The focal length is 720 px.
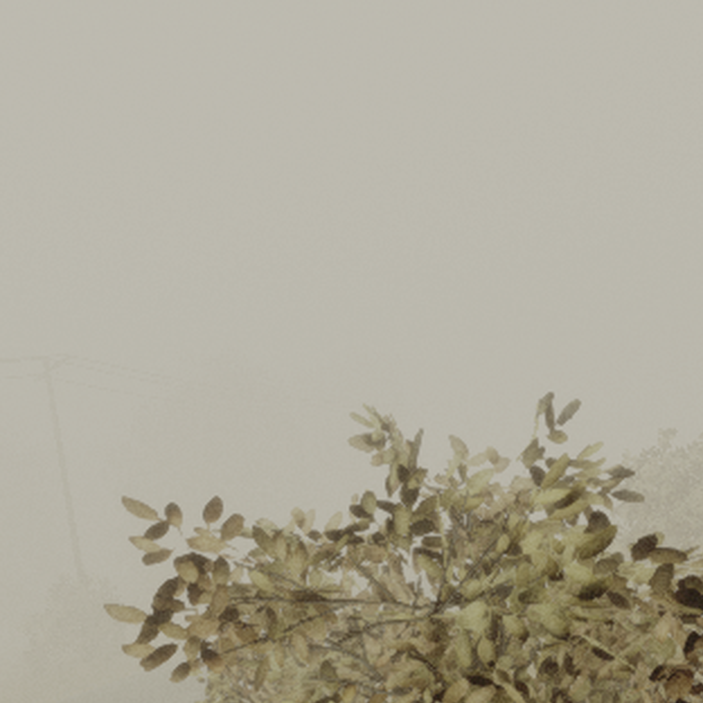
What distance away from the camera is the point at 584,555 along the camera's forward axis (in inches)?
93.1

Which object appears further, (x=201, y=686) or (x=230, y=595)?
(x=201, y=686)

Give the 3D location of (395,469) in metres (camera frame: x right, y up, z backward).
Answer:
(0.18, -0.50, -2.89)

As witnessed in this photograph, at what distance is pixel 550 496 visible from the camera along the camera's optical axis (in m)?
2.64

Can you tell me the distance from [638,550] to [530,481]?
1.21 metres

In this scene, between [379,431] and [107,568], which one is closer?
[379,431]

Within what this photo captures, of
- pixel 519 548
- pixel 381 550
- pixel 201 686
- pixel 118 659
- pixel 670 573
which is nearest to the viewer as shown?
pixel 670 573

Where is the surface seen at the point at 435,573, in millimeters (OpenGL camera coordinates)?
(382, -1010, -3122)

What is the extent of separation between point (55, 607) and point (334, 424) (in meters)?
33.3

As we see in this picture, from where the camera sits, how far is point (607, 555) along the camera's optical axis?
388 centimetres

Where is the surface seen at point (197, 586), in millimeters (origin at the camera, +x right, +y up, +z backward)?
(-640, -1007, -2985)

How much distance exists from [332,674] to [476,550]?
103cm

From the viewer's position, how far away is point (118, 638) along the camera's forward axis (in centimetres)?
2587

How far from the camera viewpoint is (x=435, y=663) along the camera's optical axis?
3.02m

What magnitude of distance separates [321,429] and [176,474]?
1860 cm

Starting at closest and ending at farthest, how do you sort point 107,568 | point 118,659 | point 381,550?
point 381,550
point 118,659
point 107,568

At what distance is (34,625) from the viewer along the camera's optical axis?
85.5ft

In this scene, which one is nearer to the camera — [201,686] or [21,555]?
[201,686]
